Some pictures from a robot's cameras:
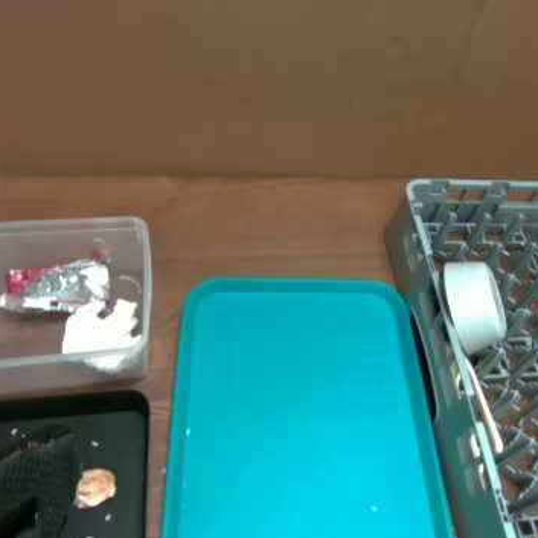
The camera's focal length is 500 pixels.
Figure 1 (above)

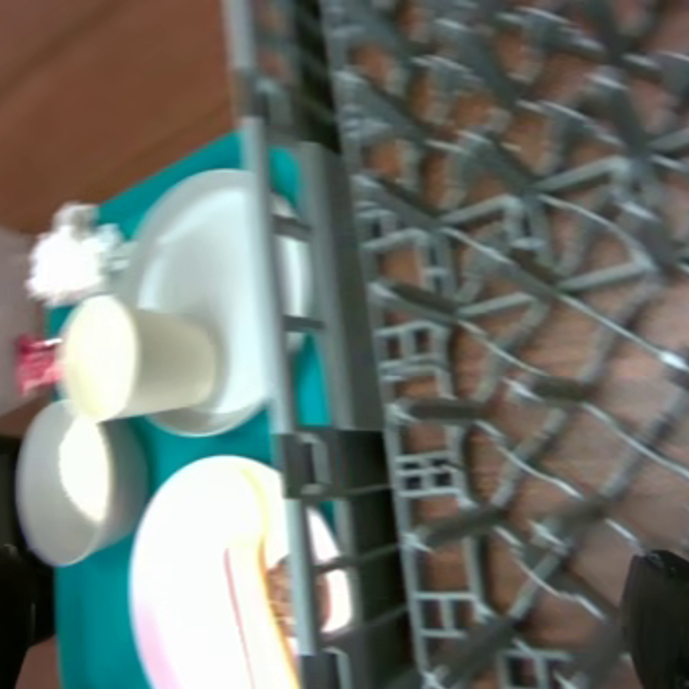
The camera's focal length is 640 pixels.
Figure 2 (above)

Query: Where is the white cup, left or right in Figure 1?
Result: right
